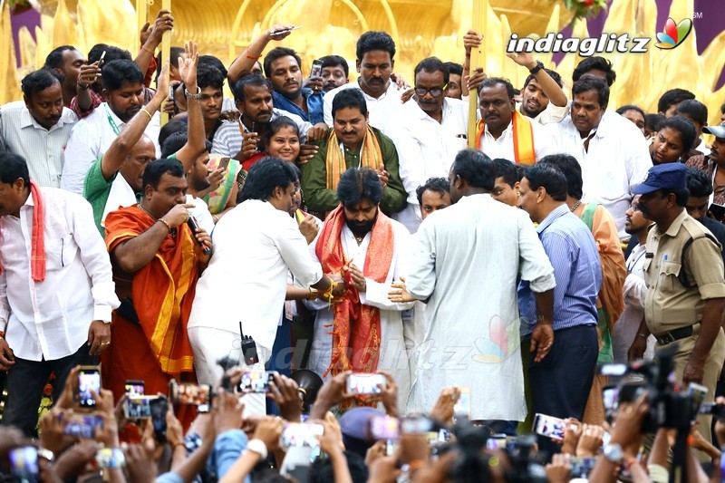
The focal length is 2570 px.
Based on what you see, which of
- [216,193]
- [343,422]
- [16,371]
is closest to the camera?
[343,422]

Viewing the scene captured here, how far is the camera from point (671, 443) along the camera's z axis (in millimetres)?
9508

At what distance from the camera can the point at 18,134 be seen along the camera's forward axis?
15547 mm

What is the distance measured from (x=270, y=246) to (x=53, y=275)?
1335mm

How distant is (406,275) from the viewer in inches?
554

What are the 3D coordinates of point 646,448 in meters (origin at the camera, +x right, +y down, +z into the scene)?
(1.52, 1.10, 13.73)

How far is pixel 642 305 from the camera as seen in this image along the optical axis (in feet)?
50.0

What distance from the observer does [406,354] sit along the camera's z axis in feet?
49.8

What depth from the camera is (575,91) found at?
57.9ft

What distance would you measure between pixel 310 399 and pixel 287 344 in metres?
1.05

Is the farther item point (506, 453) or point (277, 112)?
point (277, 112)

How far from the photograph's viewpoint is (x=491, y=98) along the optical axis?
55.9 ft

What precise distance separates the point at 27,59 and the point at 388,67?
7.69m

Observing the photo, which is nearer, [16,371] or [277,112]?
[16,371]

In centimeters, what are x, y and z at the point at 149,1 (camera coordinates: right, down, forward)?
(-147, -165, 1770)

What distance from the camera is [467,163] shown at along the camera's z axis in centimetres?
1403

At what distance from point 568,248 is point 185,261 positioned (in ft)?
6.94

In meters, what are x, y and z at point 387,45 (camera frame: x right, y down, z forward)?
(0.17, -1.37, 17.94)

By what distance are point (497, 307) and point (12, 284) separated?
257 cm

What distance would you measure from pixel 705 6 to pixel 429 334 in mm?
20460

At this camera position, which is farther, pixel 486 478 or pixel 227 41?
pixel 227 41

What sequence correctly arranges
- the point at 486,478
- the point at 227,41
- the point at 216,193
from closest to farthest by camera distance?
the point at 486,478
the point at 216,193
the point at 227,41

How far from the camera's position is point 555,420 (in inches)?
408
